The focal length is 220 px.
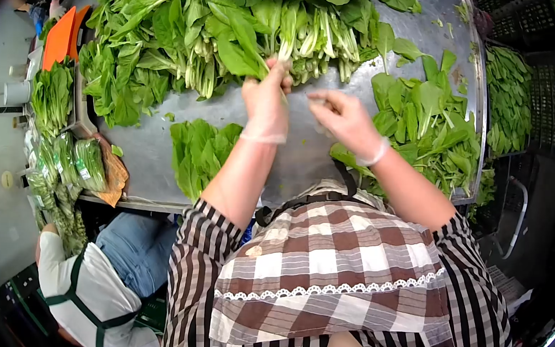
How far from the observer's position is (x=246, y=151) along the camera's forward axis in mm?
318

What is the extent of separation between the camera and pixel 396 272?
17.8 centimetres

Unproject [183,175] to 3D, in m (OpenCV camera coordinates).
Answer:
(-0.237, 0.006, 0.519)

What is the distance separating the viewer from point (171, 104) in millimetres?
541

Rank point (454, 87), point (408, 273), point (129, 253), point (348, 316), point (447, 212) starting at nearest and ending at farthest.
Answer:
point (348, 316), point (408, 273), point (447, 212), point (454, 87), point (129, 253)

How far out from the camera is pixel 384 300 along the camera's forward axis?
0.17 meters

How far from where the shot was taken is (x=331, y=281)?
0.20 meters

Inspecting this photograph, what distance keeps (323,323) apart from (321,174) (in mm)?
463

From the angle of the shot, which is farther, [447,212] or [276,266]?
[447,212]

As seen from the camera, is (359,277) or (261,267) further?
(261,267)

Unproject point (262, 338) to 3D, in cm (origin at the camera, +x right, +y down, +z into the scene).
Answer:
(-1.6, 14.7, 15.6)

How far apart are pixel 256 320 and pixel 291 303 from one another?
37mm

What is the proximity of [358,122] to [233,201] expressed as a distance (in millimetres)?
217

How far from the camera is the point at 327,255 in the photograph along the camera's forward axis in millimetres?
225

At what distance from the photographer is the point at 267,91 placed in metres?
0.31

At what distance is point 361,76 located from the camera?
0.46m

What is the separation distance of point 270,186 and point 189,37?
1.337 ft

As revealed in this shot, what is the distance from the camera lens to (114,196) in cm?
63.9

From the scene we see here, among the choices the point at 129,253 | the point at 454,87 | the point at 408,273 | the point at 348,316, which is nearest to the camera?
the point at 348,316

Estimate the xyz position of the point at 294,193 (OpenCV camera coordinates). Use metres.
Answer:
(0.046, 0.055, 0.595)

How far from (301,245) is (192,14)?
380mm

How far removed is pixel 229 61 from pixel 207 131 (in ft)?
0.70

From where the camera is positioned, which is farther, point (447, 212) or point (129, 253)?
point (129, 253)
